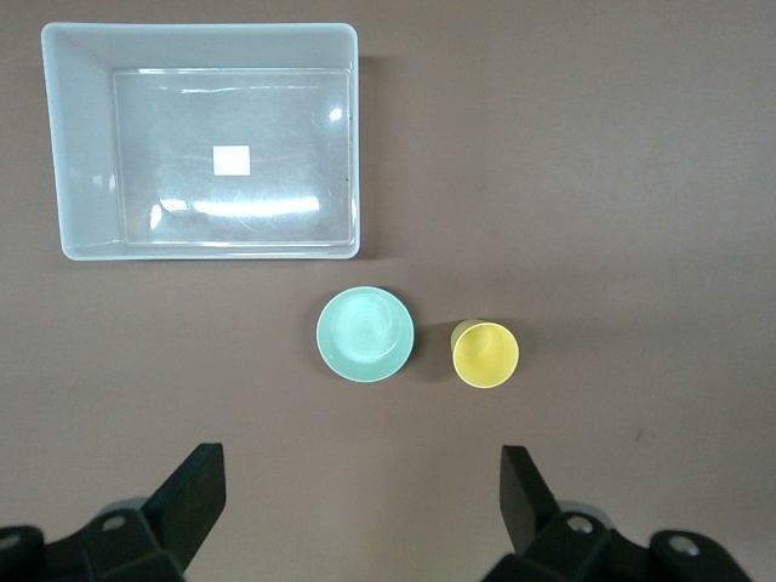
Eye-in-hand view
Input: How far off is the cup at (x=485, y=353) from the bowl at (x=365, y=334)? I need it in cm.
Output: About 16 centimeters
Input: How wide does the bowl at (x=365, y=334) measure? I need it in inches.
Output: About 5 inches
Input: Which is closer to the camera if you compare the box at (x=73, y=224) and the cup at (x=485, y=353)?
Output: The box
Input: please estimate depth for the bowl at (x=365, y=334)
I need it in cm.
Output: About 62 centimeters
